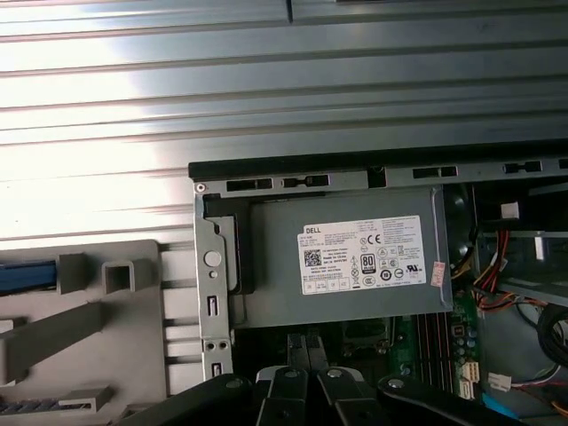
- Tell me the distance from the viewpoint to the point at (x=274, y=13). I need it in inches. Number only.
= 15.3
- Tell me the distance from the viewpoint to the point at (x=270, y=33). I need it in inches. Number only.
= 15.2
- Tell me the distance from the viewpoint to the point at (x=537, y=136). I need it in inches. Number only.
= 15.3
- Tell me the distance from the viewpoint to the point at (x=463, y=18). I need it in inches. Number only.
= 15.4
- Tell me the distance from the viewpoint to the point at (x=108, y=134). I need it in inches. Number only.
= 14.9
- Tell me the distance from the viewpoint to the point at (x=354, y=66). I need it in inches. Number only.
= 15.2
